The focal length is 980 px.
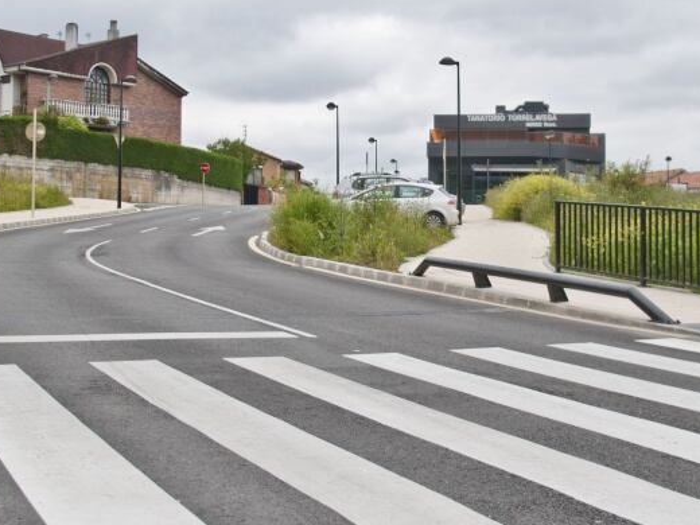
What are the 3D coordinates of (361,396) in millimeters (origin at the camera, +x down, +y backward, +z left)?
(913, -6810, -83)

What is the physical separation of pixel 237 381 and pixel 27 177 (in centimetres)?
4202

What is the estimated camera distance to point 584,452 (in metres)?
5.32

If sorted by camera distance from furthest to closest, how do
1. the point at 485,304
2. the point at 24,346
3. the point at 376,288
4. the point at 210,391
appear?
the point at 376,288 > the point at 485,304 > the point at 24,346 > the point at 210,391

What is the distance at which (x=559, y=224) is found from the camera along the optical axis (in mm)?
15615

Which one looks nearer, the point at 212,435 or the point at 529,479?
the point at 529,479

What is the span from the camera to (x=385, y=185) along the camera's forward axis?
25.7 m

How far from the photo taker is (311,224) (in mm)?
21337

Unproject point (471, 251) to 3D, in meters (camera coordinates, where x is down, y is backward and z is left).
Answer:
(-0.25, -20.59, -2.58)

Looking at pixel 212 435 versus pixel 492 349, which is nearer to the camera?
pixel 212 435

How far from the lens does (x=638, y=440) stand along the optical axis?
556 centimetres

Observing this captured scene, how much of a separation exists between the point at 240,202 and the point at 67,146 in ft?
64.6

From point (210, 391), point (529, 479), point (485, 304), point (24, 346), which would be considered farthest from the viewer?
point (485, 304)

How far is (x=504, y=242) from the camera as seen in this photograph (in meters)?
22.5

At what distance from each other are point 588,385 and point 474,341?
7.78ft

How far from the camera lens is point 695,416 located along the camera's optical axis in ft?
20.3

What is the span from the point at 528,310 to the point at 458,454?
23.6ft

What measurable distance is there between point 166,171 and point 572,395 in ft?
167

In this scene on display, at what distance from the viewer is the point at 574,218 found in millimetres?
17040

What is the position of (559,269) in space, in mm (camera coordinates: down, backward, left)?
(117, -16134, -3469)

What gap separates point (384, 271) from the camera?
16.9m

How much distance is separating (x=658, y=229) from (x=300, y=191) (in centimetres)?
1033

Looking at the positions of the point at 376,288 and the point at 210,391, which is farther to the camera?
the point at 376,288
